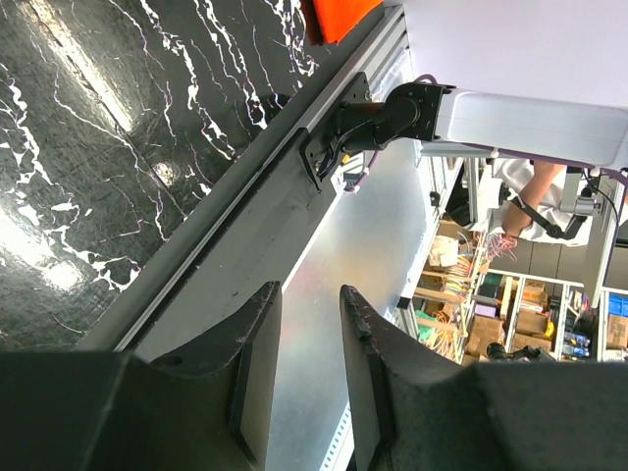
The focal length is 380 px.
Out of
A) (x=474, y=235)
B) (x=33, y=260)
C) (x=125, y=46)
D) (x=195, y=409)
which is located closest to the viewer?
(x=195, y=409)

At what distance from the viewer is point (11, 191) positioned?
229 millimetres

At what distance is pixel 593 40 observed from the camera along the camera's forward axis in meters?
0.600

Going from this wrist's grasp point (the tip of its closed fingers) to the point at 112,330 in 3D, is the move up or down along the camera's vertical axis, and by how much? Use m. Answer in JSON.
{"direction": "down", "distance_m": 0.052}

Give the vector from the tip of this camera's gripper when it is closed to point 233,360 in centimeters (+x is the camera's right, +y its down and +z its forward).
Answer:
(-1.3, 0.3, -7.8)

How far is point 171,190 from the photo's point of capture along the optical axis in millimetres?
325

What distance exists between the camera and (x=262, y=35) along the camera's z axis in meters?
0.392

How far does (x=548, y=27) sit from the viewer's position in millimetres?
614

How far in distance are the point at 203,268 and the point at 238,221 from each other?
6.3 centimetres

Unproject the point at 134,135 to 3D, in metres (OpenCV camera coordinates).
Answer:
(-0.138, -0.079, 0.291)

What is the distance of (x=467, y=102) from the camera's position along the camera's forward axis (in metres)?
0.421

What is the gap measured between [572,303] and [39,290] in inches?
183.76

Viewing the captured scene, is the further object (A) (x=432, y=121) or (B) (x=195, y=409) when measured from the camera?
(A) (x=432, y=121)

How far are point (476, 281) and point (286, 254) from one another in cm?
374.8

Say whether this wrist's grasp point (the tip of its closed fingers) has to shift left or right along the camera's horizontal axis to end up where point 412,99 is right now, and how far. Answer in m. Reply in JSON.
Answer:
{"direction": "right", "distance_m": 0.114}

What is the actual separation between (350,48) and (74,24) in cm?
41.1

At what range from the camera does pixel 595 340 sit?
11.770 feet

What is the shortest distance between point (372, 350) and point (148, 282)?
28.2cm

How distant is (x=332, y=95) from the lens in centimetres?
51.9

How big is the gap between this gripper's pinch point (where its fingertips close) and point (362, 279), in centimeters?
54.6

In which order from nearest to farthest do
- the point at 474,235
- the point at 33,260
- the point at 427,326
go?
the point at 33,260 < the point at 427,326 < the point at 474,235

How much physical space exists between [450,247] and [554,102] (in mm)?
3086

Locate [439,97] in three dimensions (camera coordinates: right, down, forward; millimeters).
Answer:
(140, -160, 430)

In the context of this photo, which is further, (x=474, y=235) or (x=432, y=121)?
(x=474, y=235)

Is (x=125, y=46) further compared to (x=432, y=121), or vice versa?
(x=432, y=121)

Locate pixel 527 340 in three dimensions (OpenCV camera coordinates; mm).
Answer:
(2138, 1019, 3827)

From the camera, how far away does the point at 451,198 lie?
1526 mm
